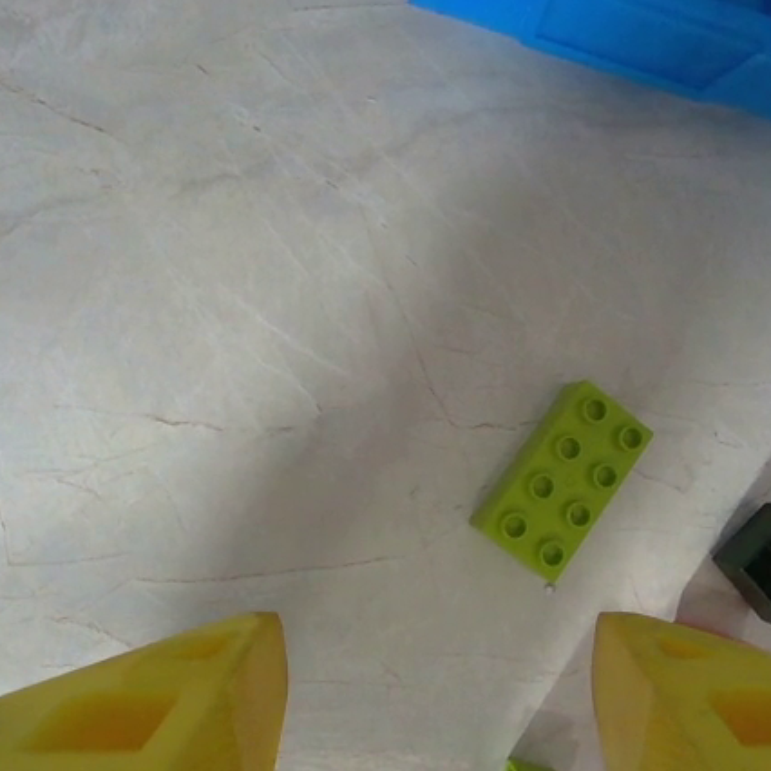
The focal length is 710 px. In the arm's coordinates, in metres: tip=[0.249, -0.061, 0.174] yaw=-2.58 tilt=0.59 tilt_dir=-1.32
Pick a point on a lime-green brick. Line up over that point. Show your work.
Lime-green brick: at (574, 462)
Going straight down, the gripper lands at: (344, 533)
Offset right in the picture ≈ 0.076 m
Offset up in the picture ≈ 0.023 m
Picture right, in the arm's axes = (cos(yaw), sin(yaw)) = (cos(-2.58), sin(-2.58)) = (-0.846, -0.533)
Picture up, in the arm's axes = (-sin(yaw), cos(yaw)) = (0.533, -0.846)
Move = offset right × picture right + offset up × picture up = 0.076 × (-0.846, -0.533) + 0.023 × (0.533, -0.846) = (-0.052, -0.060) m
New position = tip + move = (0.249, -0.061) + (-0.052, -0.060) = (0.197, -0.121) m
Length of the move = √((-0.052)² + (-0.060)²) = 0.079 m
Already lined up (within 0.02 m)? 0.079 ≥ 0.02, so no
